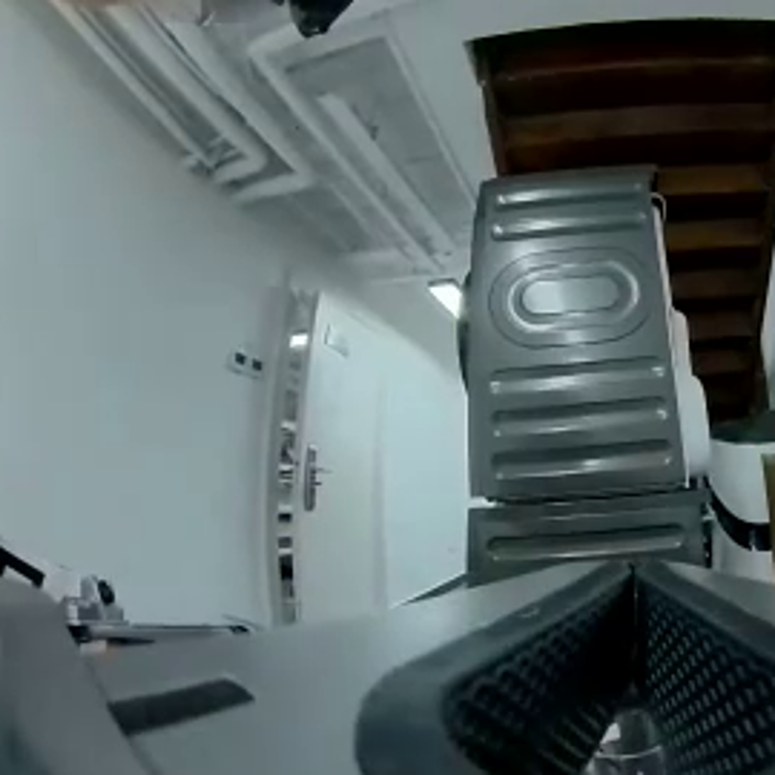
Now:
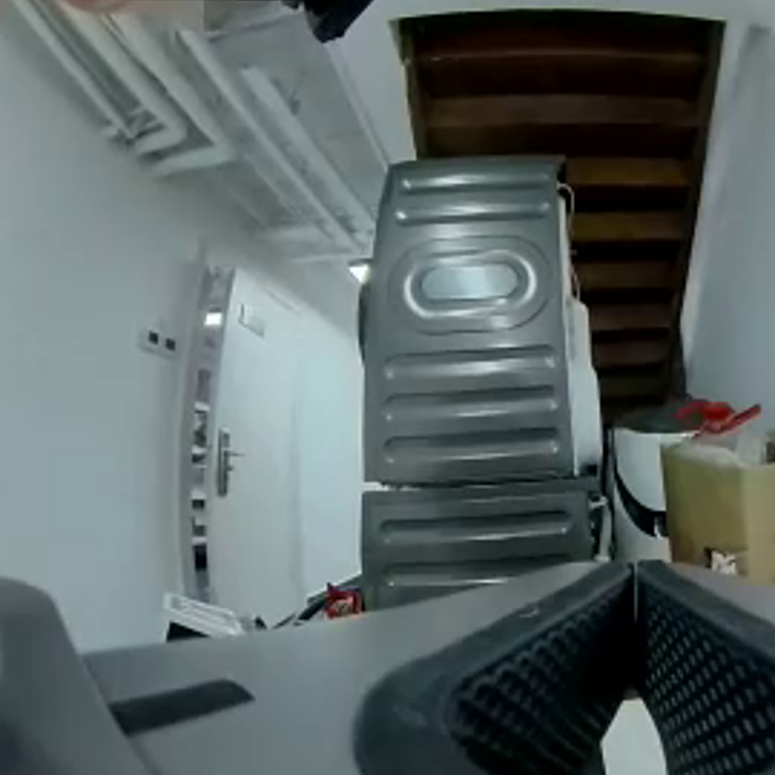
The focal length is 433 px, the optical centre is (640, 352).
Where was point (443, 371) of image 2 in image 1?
[549, 385]
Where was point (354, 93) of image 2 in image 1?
[432, 116]
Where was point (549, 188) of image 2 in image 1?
[643, 197]
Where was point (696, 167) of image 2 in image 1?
out of view
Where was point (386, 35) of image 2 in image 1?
[460, 57]
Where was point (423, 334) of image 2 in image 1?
[527, 348]
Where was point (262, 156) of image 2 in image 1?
[343, 181]
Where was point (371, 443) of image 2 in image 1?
[478, 458]
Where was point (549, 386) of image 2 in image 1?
[658, 396]
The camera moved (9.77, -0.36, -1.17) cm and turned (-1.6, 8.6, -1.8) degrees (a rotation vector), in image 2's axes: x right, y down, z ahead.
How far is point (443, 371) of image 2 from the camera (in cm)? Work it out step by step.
Match in image 1: (549, 385)
Lens distortion: too large to triangulate
Depth by eye ≈ 93.0 cm
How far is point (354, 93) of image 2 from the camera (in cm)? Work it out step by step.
Match in image 1: (432, 116)
Lens distortion: too large to triangulate
Depth by eye ≈ 145.8 cm
